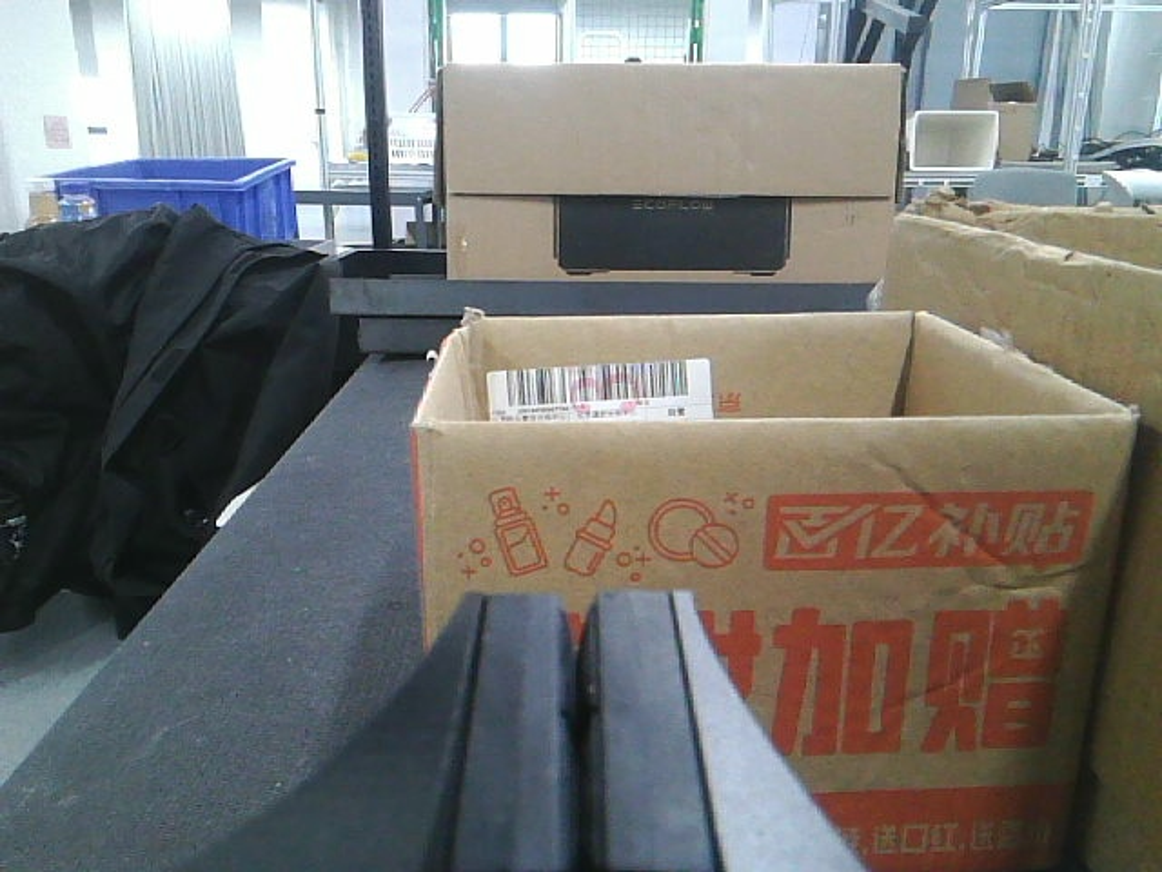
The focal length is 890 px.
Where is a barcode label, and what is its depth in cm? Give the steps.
Location: (600, 387)
Edge pixels: (487, 390), (712, 390)
Size in pixels = 712 - 487 = 225 px
Actual size ≈ 9.7 cm
Depth = focal length · actual size / size in pixels = 890 · 9.7 / 225 = 38.4 cm
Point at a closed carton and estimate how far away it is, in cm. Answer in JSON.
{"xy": [672, 137], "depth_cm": 89.4}
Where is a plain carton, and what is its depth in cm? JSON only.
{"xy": [1035, 291], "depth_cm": 30.6}
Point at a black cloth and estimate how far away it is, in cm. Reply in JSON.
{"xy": [164, 382], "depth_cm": 99.1}
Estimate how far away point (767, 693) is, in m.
0.26
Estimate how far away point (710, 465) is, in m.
0.24
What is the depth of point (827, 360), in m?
0.39
